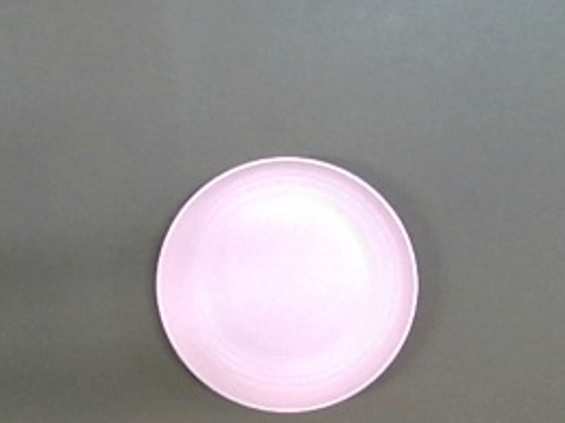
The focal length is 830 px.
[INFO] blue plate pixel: no blue plate in view
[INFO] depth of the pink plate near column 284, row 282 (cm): 64
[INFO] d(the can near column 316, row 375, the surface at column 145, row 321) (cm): no can visible
